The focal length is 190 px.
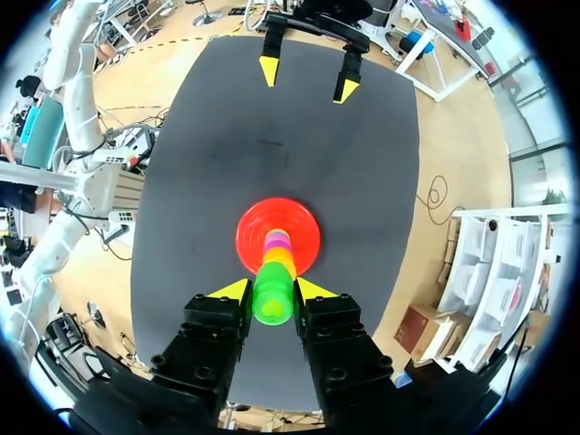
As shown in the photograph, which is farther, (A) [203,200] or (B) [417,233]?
(B) [417,233]

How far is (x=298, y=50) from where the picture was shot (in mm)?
403

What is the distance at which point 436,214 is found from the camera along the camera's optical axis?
3.917ft

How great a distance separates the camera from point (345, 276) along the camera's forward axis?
0.402m

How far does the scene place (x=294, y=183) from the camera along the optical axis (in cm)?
40.1

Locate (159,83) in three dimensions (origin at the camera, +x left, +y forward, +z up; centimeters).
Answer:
(107.8, 117.4, 114.9)

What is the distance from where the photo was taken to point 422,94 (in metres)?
1.189

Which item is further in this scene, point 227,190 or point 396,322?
point 396,322

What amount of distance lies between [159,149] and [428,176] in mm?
1710

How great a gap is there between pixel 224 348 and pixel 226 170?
0.376 m

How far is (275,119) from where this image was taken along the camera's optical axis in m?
0.401

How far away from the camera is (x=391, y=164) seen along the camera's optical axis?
402mm

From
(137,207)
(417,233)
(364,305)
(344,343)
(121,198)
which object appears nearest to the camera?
(344,343)

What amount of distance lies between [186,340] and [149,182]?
0.452 meters

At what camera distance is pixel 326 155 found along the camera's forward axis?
40.2 centimetres

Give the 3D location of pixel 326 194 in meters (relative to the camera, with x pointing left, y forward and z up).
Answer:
(-0.101, 0.401, 0.037)

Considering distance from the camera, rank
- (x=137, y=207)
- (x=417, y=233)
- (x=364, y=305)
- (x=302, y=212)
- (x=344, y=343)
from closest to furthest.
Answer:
(x=344, y=343) → (x=302, y=212) → (x=364, y=305) → (x=137, y=207) → (x=417, y=233)

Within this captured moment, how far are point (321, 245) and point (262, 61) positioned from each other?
13.93 inches

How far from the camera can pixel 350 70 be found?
0.181 metres

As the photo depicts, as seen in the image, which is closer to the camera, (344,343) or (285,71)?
(344,343)

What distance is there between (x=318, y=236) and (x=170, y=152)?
1.293 feet

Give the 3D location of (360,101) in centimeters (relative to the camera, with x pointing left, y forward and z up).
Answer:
(-20.7, 40.2, 28.5)

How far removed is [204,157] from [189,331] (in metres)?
0.393
